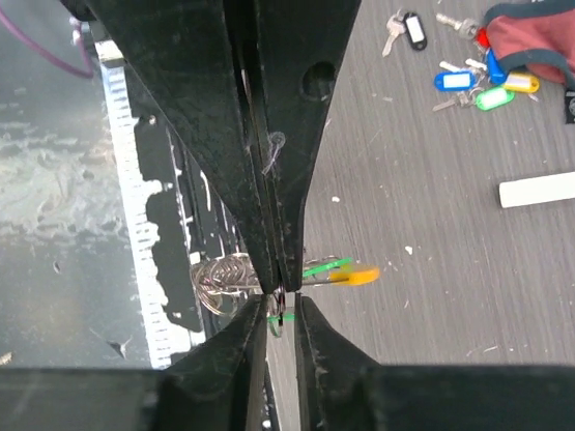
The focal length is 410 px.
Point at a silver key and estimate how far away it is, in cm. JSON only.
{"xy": [467, 28], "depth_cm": 49.0}
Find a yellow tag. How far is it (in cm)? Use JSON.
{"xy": [520, 82], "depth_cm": 48.4}
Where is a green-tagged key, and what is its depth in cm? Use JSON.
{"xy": [494, 97], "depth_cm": 48.5}
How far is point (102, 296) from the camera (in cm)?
48.7
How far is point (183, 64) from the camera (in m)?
0.08
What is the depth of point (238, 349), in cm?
9.1
